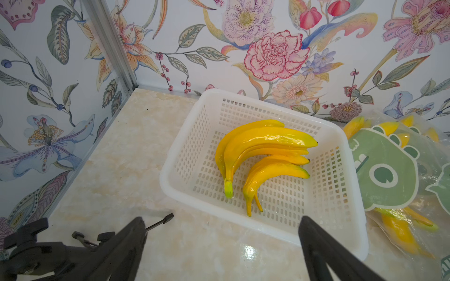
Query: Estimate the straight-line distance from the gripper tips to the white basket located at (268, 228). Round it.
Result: 18 cm
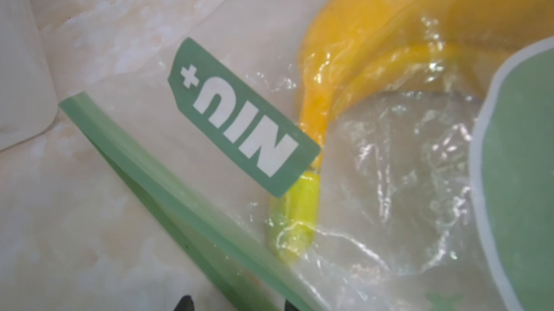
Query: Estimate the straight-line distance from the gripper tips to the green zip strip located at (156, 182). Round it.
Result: 7 cm
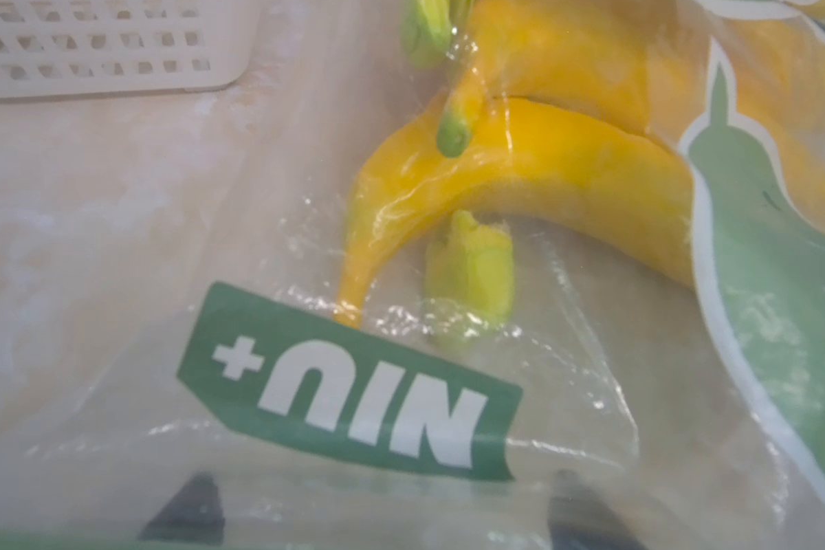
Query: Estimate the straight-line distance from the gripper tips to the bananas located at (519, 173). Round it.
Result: 9 cm
